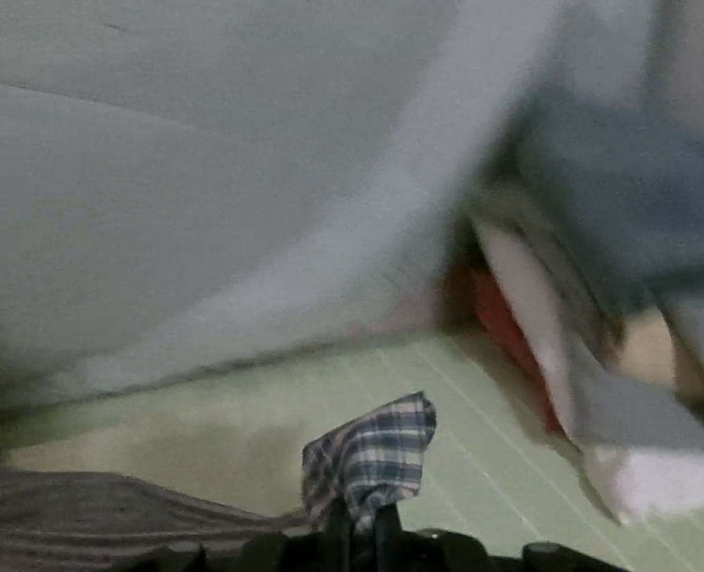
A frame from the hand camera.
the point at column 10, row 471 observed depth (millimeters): 285
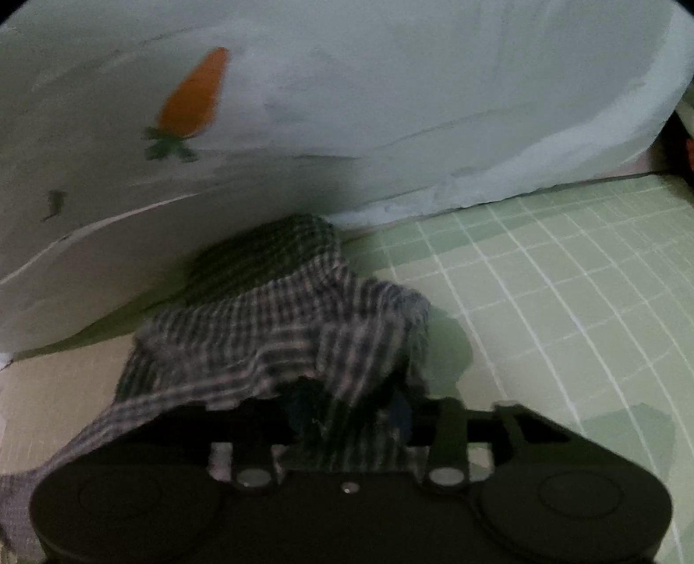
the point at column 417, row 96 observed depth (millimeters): 171
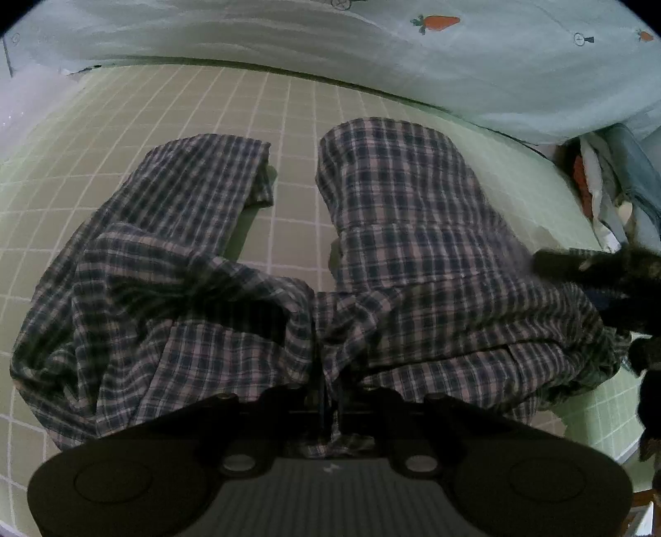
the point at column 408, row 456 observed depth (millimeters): 61
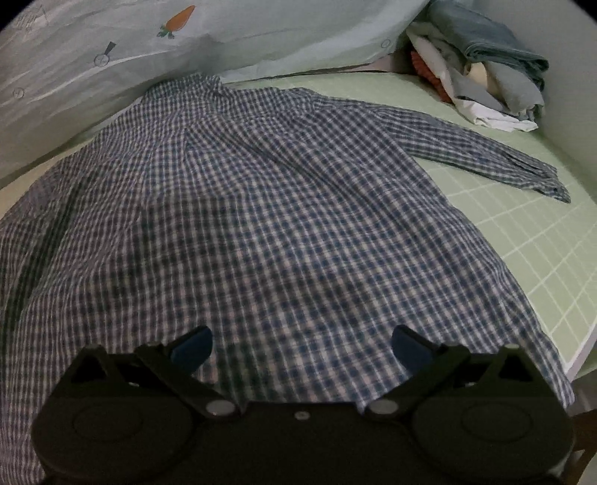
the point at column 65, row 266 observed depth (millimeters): 207
